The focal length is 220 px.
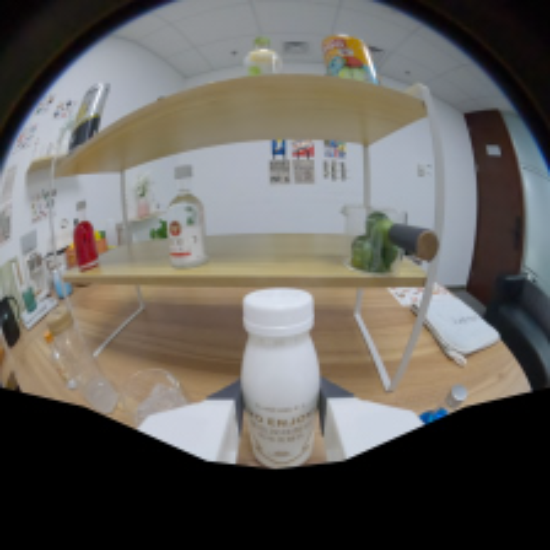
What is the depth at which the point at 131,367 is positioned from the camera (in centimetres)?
25.9

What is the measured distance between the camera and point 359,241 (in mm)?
165

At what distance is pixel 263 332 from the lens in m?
0.09

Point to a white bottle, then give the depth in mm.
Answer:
(278, 374), 92 mm

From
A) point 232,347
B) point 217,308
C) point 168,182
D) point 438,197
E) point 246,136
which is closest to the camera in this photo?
point 438,197

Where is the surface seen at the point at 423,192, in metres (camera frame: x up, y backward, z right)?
(0.881, -1.718, 1.557)

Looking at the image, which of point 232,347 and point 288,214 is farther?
point 288,214

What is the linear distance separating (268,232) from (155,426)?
6.597ft

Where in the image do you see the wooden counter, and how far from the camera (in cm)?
(197, 337), 34.5 cm

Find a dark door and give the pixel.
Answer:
[494, 197]

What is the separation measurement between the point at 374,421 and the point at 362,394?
0.646ft

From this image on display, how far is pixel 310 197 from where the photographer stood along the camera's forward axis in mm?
1865

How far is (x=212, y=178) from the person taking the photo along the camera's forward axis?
6.068 ft

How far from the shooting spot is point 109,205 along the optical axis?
0.99m

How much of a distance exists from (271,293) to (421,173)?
7.952 feet

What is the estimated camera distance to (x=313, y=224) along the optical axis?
6.417 ft

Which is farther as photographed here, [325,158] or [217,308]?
[325,158]

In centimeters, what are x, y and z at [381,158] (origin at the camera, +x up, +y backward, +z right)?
(114.5, -165.3, 103.1)

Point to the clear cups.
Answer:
(136, 396)

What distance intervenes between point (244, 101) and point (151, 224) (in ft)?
5.27

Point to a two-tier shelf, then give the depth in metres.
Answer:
(263, 109), 0.168 metres

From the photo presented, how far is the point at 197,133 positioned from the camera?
225mm
